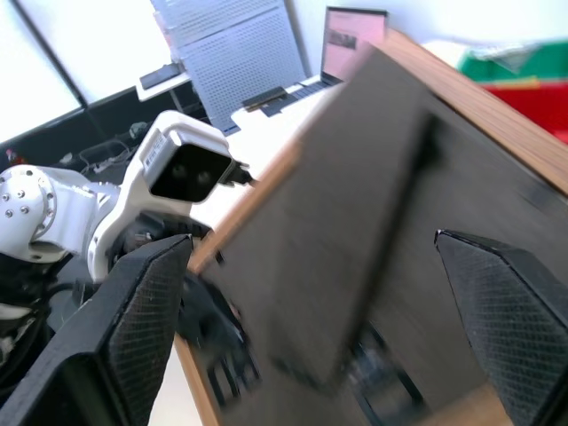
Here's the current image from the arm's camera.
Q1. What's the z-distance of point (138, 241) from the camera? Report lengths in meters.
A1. 0.213m.

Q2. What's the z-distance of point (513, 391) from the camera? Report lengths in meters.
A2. 0.069m.

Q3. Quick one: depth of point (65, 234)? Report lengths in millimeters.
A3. 236mm.

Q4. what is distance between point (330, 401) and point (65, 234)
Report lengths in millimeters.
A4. 199mm.

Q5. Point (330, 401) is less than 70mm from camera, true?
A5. No.

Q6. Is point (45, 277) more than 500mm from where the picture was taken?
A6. No.

